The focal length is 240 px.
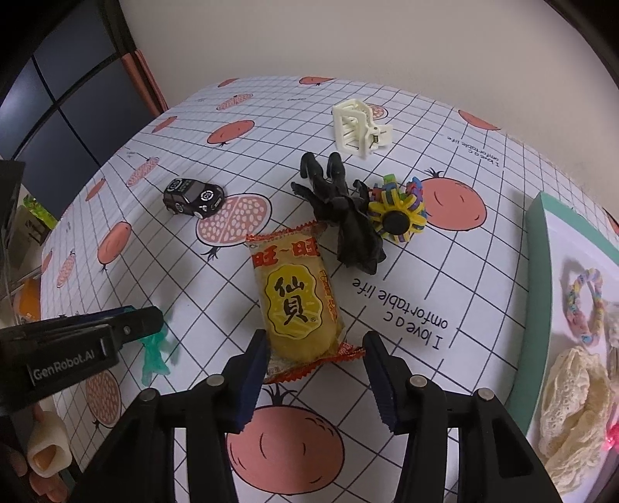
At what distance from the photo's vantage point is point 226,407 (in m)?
0.067

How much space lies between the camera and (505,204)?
0.519 ft

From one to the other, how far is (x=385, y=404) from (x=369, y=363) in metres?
0.027

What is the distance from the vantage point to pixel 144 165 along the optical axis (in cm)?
29.6

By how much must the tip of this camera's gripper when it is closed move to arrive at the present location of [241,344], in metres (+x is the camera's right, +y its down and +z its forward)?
(-0.047, 0.009, 0.011)

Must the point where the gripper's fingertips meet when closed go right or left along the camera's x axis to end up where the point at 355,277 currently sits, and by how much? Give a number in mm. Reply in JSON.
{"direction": "right", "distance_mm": 25}

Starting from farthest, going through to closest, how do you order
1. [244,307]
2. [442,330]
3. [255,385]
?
[244,307]
[442,330]
[255,385]

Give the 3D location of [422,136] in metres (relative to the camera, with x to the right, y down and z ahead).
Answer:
(0.121, -0.152, 0.213)

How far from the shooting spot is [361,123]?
0.169m

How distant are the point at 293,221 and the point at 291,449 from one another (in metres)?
0.157

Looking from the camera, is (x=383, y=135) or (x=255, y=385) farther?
(x=383, y=135)

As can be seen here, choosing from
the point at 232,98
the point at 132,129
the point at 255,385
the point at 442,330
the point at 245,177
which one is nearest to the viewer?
the point at 255,385

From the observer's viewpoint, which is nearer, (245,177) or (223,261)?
(223,261)

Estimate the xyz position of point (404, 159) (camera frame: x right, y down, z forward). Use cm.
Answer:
(8.6, -10.7, 19.7)

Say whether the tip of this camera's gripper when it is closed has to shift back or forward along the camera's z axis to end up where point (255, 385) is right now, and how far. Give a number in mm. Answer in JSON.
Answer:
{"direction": "back", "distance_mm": 43}

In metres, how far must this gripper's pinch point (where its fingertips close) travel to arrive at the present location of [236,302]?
0.061

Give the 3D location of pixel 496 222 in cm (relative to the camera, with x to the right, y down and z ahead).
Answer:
(15.2, -4.2, 15.2)

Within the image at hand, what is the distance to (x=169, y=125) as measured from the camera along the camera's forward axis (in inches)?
14.43

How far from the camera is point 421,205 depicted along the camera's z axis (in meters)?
0.131

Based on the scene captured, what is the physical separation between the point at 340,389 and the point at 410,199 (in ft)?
0.380

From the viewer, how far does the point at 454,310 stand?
0.425 ft

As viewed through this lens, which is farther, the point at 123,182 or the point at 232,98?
the point at 232,98

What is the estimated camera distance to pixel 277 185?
201mm

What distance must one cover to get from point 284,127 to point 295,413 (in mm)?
295

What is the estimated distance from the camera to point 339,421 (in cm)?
11.2

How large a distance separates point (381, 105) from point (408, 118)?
0.053 m

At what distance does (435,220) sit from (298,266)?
0.364 ft
